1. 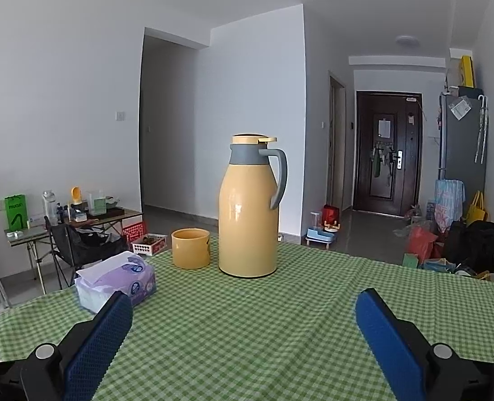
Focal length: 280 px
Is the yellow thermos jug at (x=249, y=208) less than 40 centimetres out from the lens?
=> nope
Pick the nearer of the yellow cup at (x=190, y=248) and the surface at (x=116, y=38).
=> the yellow cup at (x=190, y=248)
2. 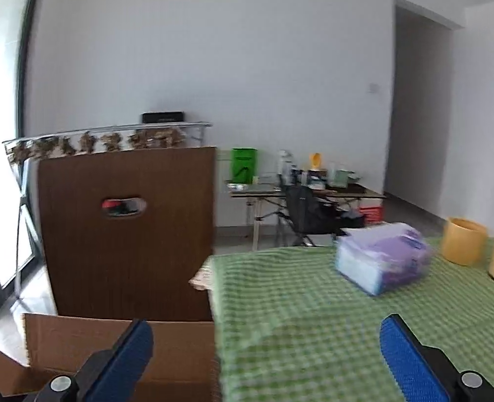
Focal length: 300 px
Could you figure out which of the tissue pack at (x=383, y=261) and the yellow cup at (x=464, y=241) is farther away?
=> the yellow cup
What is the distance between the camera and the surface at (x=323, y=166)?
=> 256.3 centimetres
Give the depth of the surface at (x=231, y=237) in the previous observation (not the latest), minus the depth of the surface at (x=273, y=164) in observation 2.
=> -189.5 centimetres
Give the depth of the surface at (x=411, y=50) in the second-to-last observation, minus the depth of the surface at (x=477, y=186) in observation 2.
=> 66.4 centimetres
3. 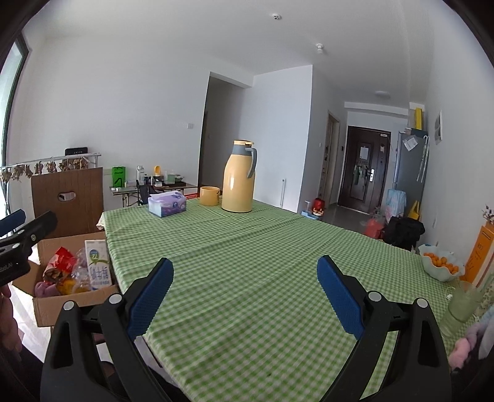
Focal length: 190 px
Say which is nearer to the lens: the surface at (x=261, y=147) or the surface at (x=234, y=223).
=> the surface at (x=234, y=223)
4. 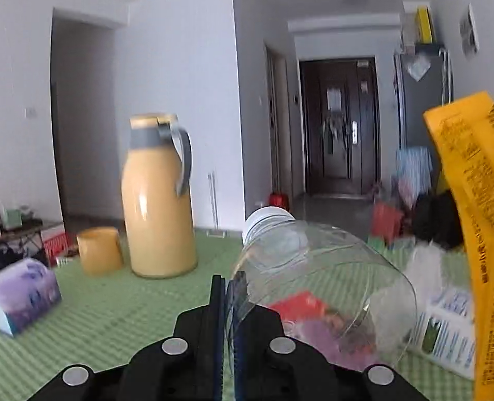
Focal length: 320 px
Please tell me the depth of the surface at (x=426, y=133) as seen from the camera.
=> 266.9 centimetres
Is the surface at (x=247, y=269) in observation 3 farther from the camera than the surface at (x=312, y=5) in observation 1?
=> nope
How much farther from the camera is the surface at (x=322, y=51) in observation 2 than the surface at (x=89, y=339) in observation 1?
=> 220.8 centimetres
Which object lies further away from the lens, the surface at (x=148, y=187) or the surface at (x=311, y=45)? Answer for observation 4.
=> the surface at (x=311, y=45)
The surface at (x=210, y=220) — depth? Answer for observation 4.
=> 317.4 centimetres
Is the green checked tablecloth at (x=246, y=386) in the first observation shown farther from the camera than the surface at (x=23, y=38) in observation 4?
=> nope
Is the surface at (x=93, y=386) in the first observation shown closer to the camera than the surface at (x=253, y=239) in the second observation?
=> yep
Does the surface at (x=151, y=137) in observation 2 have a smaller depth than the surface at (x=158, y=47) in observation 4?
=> yep
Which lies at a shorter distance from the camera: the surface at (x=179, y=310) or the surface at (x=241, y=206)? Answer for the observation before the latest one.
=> the surface at (x=179, y=310)
